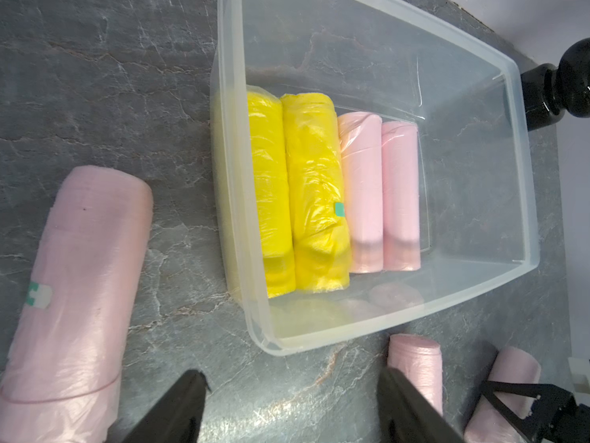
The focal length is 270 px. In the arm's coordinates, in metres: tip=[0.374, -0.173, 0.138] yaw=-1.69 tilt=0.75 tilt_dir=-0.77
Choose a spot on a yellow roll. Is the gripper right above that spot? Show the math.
Yellow roll: at (317, 188)
Going straight down, the gripper lands at: (205, 320)
Offset right in the image ≈ 0.064 m
Offset up in the image ≈ 0.090 m
Image right, in the arm's axes = (cos(yaw), sin(yaw)) = (cos(-1.69), sin(-1.69)) = (-0.119, -0.993)
Image up, in the arm's axes = (-sin(yaw), cos(yaw)) = (0.993, -0.119)
Move = offset right × image right + offset up × image up = 0.064 × (-0.119, -0.993) + 0.090 × (0.993, -0.119) = (0.082, -0.074) m
Goal = tip + move = (0.374, -0.173) + (0.082, -0.074) = (0.456, -0.247) m
Distance to move = √(0.082² + (-0.074)²) = 0.110 m
Lined up (within 0.02 m)? 0.110 ≥ 0.02, so no
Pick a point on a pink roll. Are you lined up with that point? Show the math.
Pink roll: at (359, 123)
Going straight down, the gripper lands at: (205, 320)
Offset right in the image ≈ 0.109 m
Offset up in the image ≈ 0.148 m
Image right, in the arm's axes = (cos(yaw), sin(yaw)) = (cos(-1.69), sin(-1.69)) = (-0.119, -0.993)
Image up, in the arm's axes = (-sin(yaw), cos(yaw)) = (0.993, -0.119)
Move = offset right × image right + offset up × image up = 0.109 × (-0.119, -0.993) + 0.148 × (0.993, -0.119) = (0.134, -0.126) m
Goal = tip + move = (0.374, -0.173) + (0.134, -0.126) = (0.508, -0.299) m
Distance to move = √(0.134² + (-0.126)²) = 0.184 m
Lined up (within 0.02 m)? 0.184 ≥ 0.02, so no
